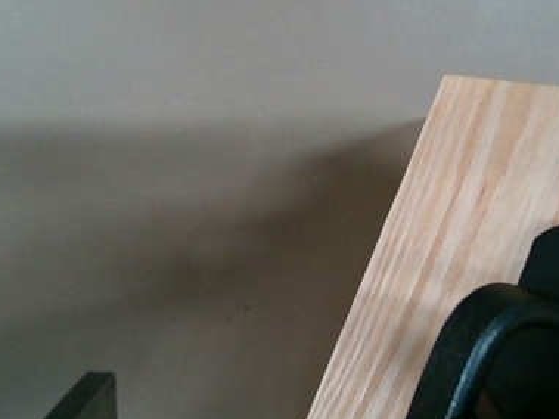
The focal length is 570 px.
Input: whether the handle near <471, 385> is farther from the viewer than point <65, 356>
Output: Nope.
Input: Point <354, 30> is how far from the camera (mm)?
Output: 365 mm.
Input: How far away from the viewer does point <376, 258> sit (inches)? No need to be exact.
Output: 8 in.
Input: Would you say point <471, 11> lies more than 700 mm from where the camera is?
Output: Nope.
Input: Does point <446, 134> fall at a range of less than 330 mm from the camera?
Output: Yep.
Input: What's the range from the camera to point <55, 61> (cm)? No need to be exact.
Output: 30 cm.
